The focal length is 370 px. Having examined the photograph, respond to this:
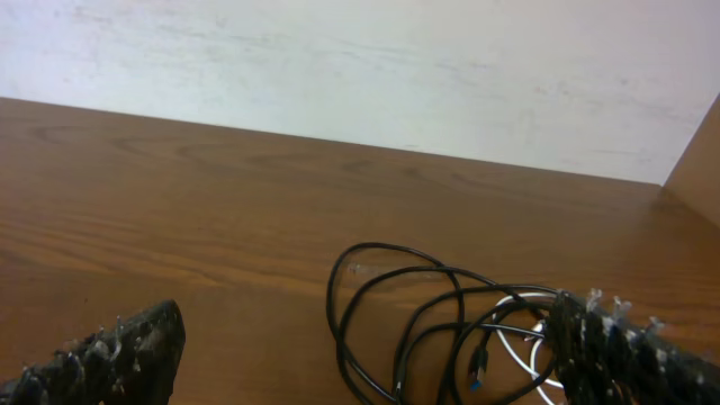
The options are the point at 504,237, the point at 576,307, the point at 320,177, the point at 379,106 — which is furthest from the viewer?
the point at 379,106

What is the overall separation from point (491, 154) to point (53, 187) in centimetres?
61.1

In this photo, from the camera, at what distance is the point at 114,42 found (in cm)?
54.0

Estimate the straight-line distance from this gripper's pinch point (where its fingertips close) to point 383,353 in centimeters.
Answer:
20.7

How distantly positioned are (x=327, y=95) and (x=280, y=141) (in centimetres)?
10.5

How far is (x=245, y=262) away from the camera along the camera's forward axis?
0.347 m

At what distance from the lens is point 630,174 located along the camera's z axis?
2.076ft

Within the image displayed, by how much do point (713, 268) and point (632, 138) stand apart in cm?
24.6

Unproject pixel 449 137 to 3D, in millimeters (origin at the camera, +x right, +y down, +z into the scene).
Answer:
(154, -105, 606)

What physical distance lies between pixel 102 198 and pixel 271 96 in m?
0.281

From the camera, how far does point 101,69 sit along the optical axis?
0.561 meters

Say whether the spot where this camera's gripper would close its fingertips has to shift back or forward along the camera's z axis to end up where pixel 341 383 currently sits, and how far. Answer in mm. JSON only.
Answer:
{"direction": "forward", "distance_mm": 163}

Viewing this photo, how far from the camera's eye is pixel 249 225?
39.7 cm

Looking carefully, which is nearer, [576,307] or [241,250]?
[576,307]

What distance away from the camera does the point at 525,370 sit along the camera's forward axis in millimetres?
283

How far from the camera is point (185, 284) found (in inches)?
12.38

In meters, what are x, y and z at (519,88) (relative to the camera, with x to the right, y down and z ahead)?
(0.252, -0.175, 0.563)

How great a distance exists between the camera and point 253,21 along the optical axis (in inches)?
20.52

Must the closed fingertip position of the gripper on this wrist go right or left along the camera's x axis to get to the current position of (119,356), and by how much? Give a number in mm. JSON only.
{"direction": "left", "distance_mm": 46}

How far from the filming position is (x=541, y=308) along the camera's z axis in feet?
1.115

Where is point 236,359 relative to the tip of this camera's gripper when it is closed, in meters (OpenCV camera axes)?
(-0.086, 0.080, 0.167)

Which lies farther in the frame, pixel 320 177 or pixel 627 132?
pixel 627 132

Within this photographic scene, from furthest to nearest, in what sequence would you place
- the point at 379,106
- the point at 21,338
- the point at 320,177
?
the point at 379,106
the point at 320,177
the point at 21,338

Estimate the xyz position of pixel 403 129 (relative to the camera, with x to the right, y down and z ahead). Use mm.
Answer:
(76, -117, 601)

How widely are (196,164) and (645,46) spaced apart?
2.177 ft

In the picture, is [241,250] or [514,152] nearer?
[241,250]

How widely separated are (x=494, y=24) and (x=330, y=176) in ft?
1.049
